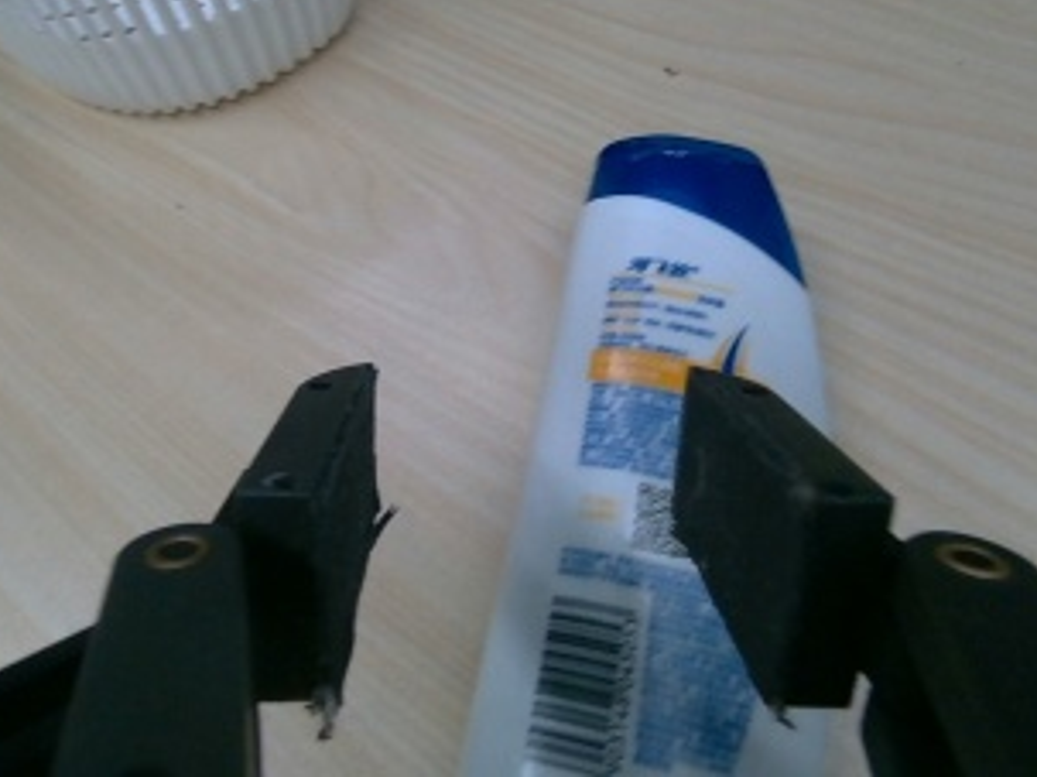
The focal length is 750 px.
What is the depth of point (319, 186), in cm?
22.7
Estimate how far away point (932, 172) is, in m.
0.206
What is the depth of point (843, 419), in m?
0.173
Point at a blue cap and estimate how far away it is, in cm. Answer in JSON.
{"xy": [693, 172], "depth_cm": 16.9}
